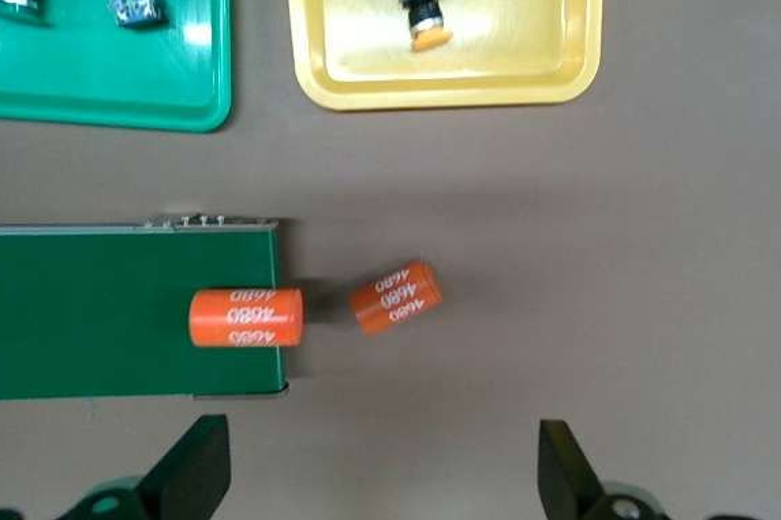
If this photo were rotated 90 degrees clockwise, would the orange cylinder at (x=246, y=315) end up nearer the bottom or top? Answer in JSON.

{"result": "top"}

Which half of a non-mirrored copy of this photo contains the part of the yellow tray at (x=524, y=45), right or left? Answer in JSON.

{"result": "right"}

